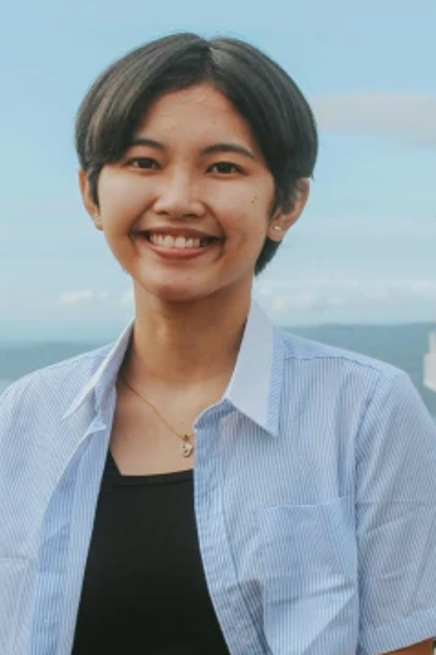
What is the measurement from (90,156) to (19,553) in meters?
0.57

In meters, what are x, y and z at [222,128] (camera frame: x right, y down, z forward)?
(0.01, -0.27, 2.10)

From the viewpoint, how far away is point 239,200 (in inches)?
82.9

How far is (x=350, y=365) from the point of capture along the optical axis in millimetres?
2106

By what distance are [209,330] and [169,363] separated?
0.08 metres

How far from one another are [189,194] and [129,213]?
0.10 m

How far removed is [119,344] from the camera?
2.28 metres

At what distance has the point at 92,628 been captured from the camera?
2.09 meters

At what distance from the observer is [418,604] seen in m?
2.01

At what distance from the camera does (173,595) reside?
2.04 metres

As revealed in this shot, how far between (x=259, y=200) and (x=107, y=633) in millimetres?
624

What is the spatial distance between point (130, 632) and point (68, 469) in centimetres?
24

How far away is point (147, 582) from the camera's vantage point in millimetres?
2060

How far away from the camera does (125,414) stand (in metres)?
2.24

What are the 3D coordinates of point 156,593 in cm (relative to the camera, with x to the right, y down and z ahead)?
(-8, 35, 205)

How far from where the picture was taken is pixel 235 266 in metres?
2.14

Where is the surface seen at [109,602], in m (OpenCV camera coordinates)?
(-0.15, 0.37, 2.08)

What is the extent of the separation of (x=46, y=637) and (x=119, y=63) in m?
0.80
